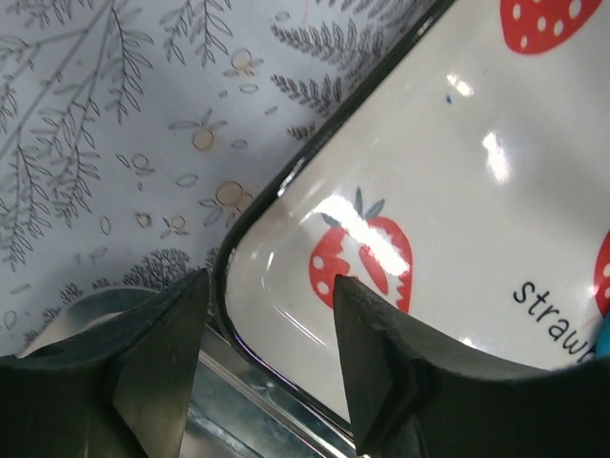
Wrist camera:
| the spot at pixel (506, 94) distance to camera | 176 millimeters |
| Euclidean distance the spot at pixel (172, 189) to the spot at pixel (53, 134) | 49 millimeters |
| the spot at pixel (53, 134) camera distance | 150 millimeters |
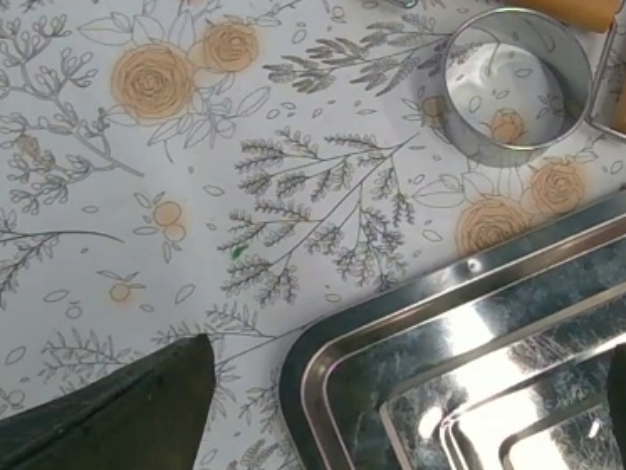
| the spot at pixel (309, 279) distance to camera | 348 millimeters |
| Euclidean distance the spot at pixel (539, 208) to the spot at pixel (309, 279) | 119 millimeters |
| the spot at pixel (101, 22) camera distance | 375 millimeters |
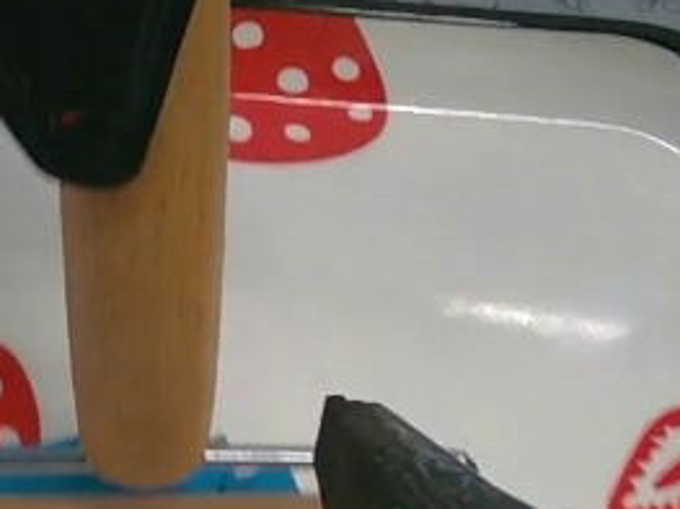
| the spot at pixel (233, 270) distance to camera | 257 millimeters |
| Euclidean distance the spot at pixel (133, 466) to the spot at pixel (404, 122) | 137 millimeters |
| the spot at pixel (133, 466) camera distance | 169 millimeters |
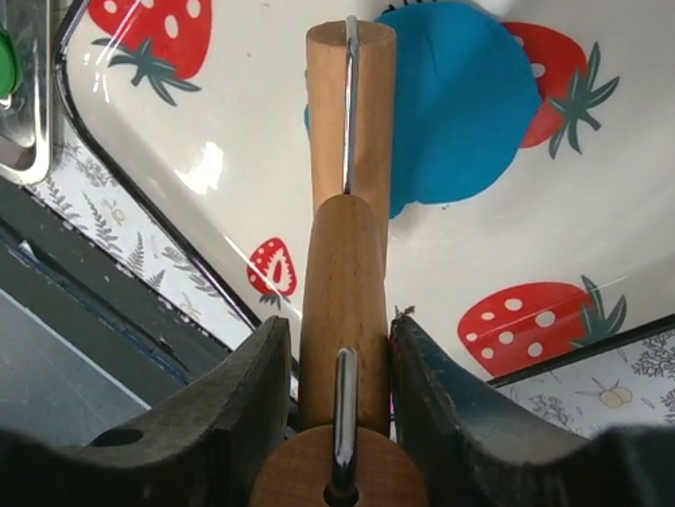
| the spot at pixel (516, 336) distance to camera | 279 millimeters |
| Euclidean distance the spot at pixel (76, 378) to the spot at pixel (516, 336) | 380 millimeters |
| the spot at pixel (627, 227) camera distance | 230 millimeters |
